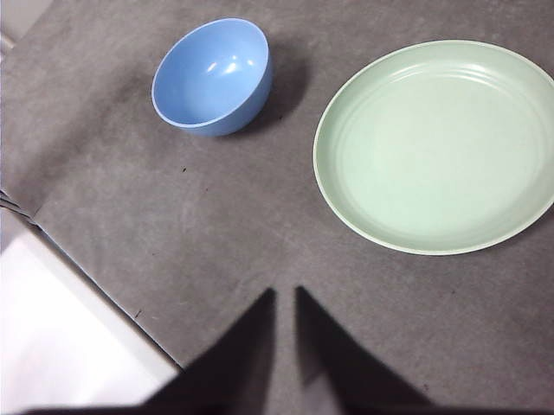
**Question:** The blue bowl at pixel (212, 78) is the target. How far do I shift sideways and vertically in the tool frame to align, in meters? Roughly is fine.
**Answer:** 0.08 meters left, 0.05 meters up.

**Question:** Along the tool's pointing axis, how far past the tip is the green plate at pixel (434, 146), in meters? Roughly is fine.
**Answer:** Roughly 0.23 meters.

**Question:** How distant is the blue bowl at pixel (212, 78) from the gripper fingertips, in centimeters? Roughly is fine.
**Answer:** Roughly 39 centimeters.

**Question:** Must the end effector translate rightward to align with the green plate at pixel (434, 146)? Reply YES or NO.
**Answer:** YES.

